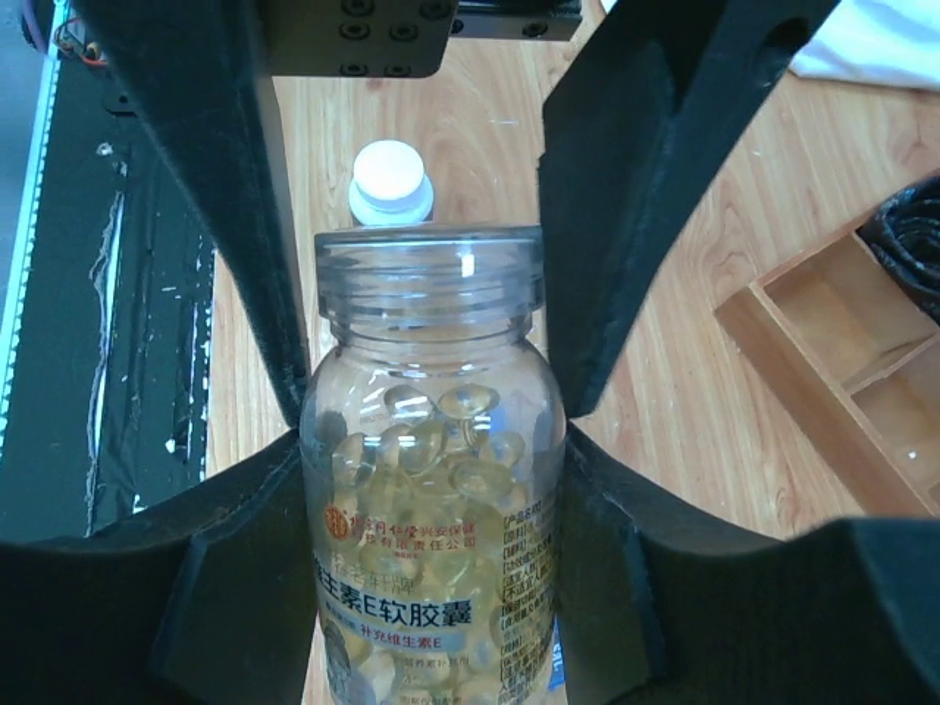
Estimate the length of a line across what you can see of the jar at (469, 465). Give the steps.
True size ≈ 4.5 cm
Endpoints: (304, 465), (560, 465)
Apparent size = 560 - 304 = 256 px
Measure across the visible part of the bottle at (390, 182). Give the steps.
True size ≈ 4.3 cm
Endpoints: (351, 182), (429, 182)
Apparent size = 429 - 351 = 78 px
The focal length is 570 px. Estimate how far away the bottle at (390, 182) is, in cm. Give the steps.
Depth = focal length * true size / apparent size = 570 * 4.3 / 78 = 31.4 cm
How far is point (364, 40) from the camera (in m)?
0.117
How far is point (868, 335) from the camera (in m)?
0.397
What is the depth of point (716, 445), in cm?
37.0
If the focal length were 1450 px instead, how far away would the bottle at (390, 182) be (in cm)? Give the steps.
Depth = focal length * true size / apparent size = 1450 * 4.3 / 78 = 79.9 cm
